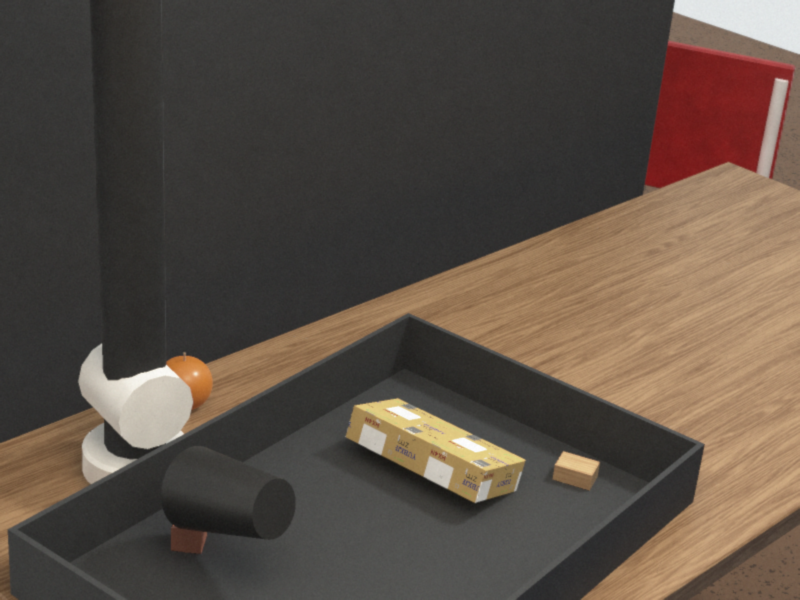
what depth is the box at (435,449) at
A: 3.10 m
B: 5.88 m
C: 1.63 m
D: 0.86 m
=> C
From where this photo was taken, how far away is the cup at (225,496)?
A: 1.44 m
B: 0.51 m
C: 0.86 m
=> A
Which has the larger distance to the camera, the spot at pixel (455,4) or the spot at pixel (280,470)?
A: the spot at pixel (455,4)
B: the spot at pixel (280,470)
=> A
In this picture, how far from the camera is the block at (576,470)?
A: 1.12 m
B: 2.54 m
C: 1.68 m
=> C
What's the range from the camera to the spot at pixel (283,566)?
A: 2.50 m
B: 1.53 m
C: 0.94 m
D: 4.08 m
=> B
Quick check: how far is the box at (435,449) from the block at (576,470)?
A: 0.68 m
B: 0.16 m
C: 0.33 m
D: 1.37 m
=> B
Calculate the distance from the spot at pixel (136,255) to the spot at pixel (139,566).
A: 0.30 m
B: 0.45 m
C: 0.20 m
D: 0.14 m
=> A
